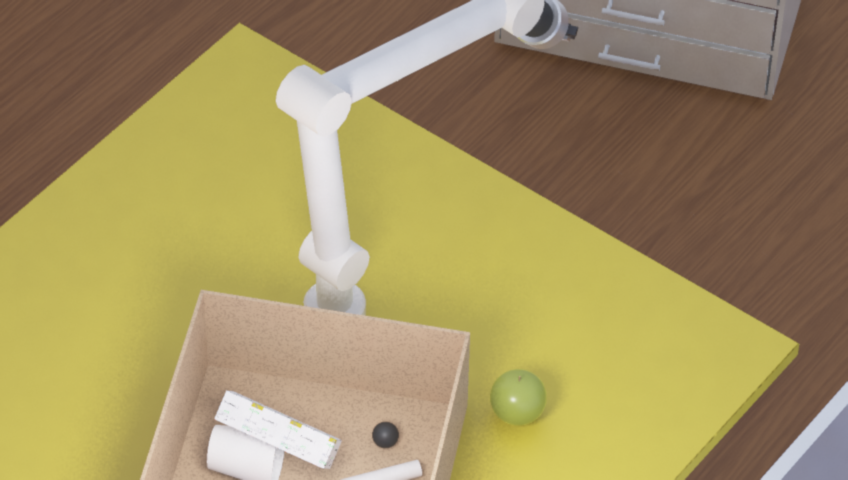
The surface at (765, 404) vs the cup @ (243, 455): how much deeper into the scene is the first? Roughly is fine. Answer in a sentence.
The surface at (765, 404) sits deeper in the scene than the cup @ (243, 455), by 1.1 m.
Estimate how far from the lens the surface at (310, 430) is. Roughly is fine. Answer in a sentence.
The surface at (310, 430) appears at a camera distance of 4.5 m.
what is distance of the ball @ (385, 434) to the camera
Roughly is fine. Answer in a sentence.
From where the picture was taken, the ball @ (385, 434) is about 4.6 m away.
